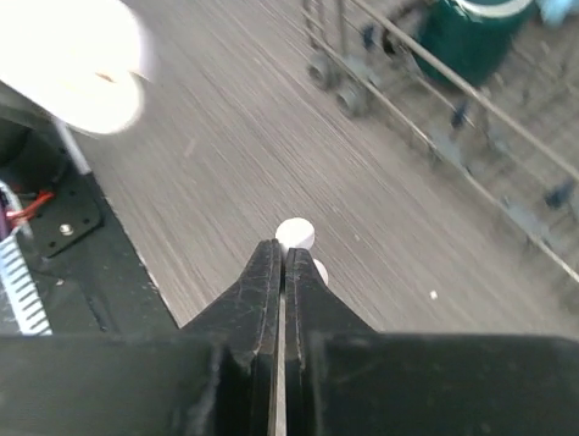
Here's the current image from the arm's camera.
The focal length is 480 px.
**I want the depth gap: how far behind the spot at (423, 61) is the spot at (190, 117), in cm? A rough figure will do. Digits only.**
8

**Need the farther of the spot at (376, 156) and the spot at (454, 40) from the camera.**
spot at (376, 156)

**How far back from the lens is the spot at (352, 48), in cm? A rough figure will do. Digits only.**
50

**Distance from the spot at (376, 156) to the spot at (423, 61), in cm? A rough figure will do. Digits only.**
10

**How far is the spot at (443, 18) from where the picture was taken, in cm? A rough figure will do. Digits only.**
37

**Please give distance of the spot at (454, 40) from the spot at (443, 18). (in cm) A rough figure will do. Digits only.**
2

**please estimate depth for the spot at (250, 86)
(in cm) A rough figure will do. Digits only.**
51

